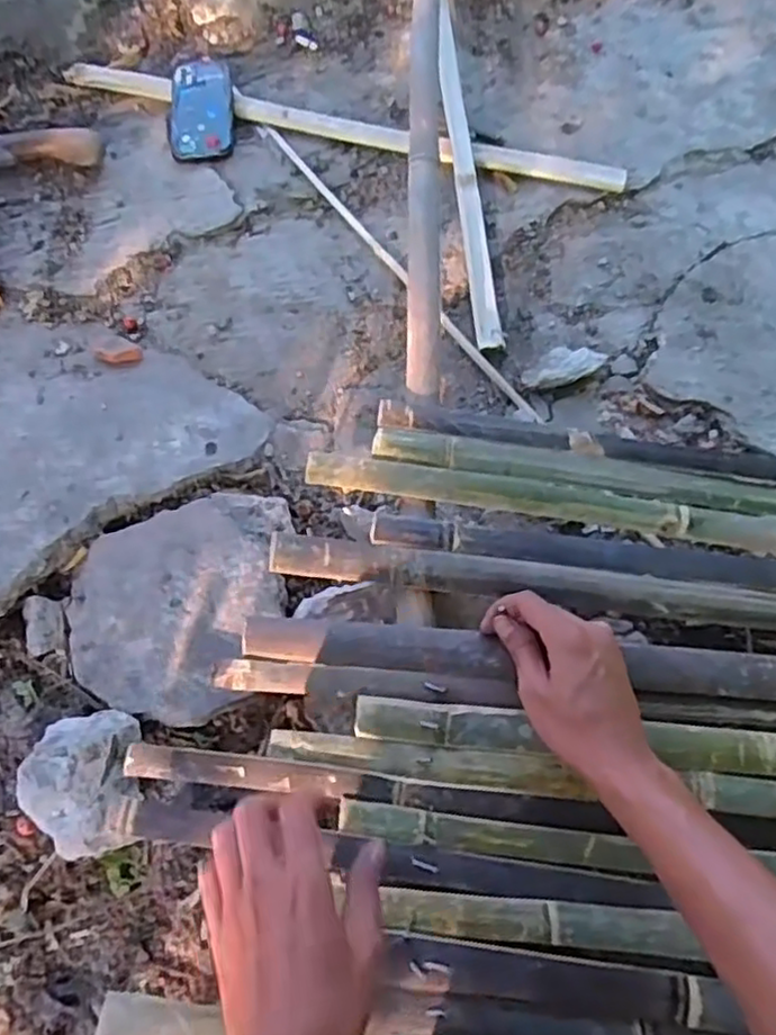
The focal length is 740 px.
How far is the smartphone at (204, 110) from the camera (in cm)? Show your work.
Edge pixels: (200, 59), (200, 161)
Actual size across the view ≈ 13.6 cm
Size in pixels = 161 - 59 = 102 px
Depth = focal length · actual size / size in pixels = 740 · 13.6 / 102 = 98.7 cm
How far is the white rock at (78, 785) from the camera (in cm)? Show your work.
Edge pixels: (78, 717), (78, 860)
Actual size across the view ≈ 11.2 cm
Size in pixels = 860 - 717 = 143 px
Depth = focal length · actual size / size in pixels = 740 · 11.2 / 143 = 58.0 cm
